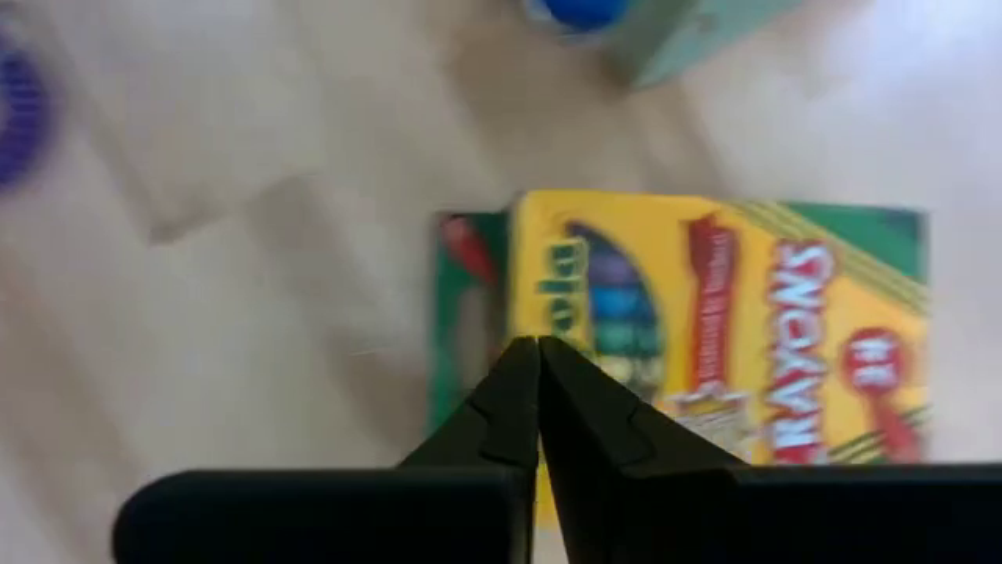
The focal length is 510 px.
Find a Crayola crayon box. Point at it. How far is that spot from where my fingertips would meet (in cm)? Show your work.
Where the fingertips would meet: at (547, 366), depth ≈ 10.9 cm
Crayola crayon box: at (739, 304), depth ≈ 11.4 cm
Ahead = object depth - fingertip depth = 11.4 - 10.9 = 0.5 cm
Right of the fingertips ≈ 4.4 cm
Down from the fingertips ≈ -1.3 cm
Straight-line distance = √(ahead² + right² + down²) = √(0.5² + 4.4² + (-1.3)²) = 4.6 cm
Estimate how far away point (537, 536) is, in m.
0.135
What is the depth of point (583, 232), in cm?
11.3
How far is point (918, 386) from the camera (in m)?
0.118
